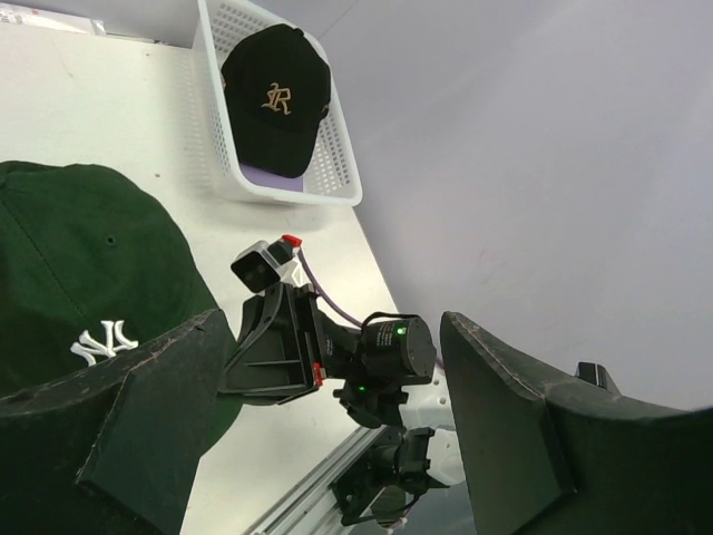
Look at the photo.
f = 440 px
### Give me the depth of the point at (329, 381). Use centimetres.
Close to 72.6 cm.

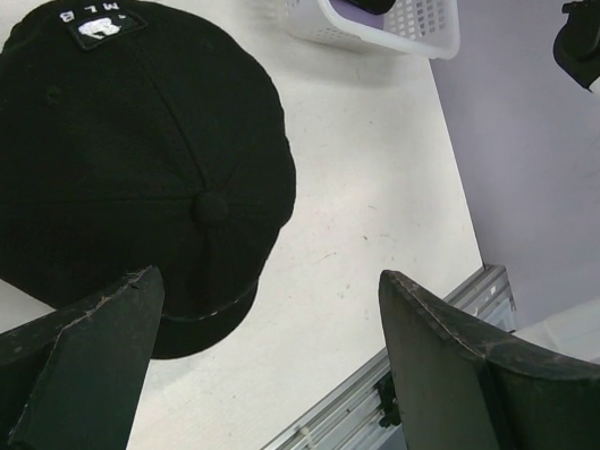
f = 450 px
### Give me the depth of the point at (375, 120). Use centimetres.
Close to 65.3 cm.

